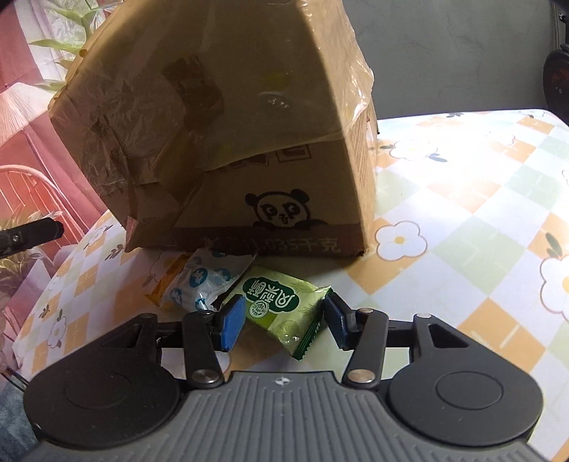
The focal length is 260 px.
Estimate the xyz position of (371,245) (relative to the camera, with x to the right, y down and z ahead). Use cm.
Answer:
(6.7, 0.8, 19.4)

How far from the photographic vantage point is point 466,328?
120mm

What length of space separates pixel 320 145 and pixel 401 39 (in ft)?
4.494

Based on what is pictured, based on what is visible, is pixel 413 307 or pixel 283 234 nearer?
pixel 413 307

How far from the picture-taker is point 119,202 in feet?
0.831

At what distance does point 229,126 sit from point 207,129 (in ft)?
0.051

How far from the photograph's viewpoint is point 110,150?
188 millimetres

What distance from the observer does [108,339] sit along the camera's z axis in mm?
65

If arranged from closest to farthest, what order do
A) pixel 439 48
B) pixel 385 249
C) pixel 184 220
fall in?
pixel 385 249 < pixel 184 220 < pixel 439 48

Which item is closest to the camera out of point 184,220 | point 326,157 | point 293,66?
point 293,66

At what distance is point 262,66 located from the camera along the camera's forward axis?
107mm

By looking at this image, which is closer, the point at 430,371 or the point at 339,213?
the point at 430,371

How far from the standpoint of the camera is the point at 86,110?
158 mm

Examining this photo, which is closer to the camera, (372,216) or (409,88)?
(372,216)

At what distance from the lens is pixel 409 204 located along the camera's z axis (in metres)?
0.208

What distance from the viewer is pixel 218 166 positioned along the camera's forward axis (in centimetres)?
15.7

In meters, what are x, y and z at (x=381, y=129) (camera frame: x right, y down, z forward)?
(0.138, -0.146, 0.329)

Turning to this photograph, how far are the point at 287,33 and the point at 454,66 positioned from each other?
1.496m

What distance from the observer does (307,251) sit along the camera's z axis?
7.87 inches

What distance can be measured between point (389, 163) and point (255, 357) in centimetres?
23.0

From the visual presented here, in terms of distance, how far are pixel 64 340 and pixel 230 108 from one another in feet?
1.159

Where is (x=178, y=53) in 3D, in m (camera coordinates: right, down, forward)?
(-0.055, -0.097, 0.110)

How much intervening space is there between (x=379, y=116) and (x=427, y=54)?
18.65 inches
